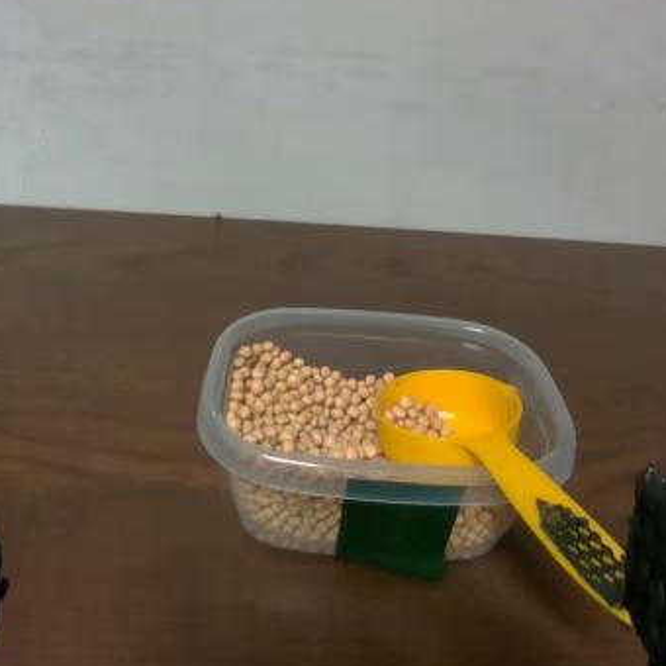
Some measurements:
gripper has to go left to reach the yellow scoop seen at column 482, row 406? No.
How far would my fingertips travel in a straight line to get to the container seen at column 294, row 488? Approximately 149 mm.
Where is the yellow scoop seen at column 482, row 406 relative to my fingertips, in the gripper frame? Right 86 mm; down 87 mm; forward 181 mm.
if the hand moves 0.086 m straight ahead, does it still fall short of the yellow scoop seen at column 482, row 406 Yes.
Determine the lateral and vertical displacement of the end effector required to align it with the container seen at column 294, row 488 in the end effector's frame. Left 1 mm; down 87 mm.
